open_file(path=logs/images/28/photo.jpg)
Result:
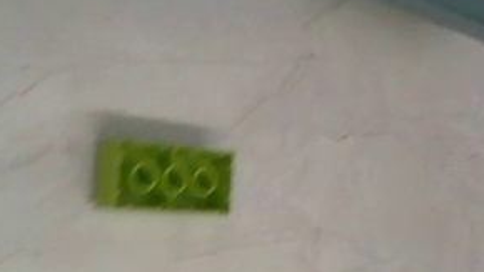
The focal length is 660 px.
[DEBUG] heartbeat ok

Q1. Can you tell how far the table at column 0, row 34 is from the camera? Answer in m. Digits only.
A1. 0.278

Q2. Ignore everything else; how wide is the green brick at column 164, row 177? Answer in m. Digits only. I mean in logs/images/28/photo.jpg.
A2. 0.032

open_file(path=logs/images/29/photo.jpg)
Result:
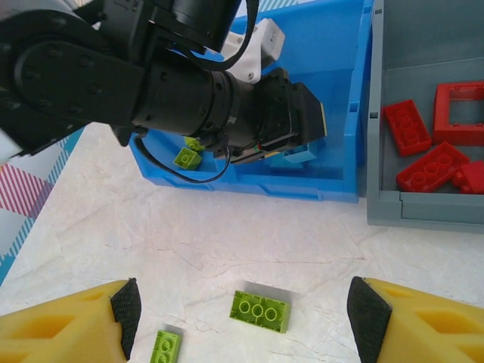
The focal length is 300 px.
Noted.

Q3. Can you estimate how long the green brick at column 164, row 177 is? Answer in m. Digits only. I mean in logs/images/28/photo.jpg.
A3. 0.066

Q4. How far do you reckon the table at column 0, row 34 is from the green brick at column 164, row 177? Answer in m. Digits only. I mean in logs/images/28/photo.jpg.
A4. 0.094

